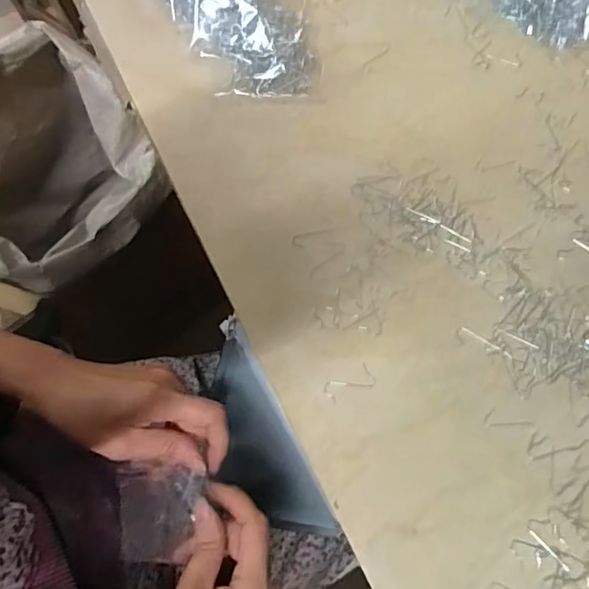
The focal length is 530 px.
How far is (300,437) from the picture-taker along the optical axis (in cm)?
35.8

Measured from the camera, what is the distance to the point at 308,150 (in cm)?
41.6

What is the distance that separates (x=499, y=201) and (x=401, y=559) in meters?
0.26

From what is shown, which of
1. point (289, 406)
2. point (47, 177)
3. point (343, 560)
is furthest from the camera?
point (47, 177)

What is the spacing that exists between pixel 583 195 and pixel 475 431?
0.20m

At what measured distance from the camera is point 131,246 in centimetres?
64.6

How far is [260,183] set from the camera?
1.329 feet

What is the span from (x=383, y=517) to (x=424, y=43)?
1.240 feet

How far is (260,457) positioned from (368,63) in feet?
1.10

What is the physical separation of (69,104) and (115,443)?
651 millimetres

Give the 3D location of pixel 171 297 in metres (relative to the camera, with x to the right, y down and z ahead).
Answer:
(-0.154, 0.002, 0.661)

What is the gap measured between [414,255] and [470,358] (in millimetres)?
83

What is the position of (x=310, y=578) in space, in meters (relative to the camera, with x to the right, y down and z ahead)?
(0.016, 0.284, 0.553)

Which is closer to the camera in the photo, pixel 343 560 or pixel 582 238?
pixel 582 238

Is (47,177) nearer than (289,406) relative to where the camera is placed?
No

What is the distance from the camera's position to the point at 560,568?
333mm

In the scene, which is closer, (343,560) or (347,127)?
(347,127)

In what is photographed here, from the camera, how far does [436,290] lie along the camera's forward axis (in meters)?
0.38

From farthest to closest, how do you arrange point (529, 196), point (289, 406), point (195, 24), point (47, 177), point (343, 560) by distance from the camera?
point (47, 177) → point (343, 560) → point (195, 24) → point (529, 196) → point (289, 406)

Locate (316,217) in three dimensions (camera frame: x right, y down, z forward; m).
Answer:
(0.017, -0.059, 0.396)

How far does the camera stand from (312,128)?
42.2 centimetres

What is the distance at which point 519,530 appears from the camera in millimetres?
341

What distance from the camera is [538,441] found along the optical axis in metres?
0.35
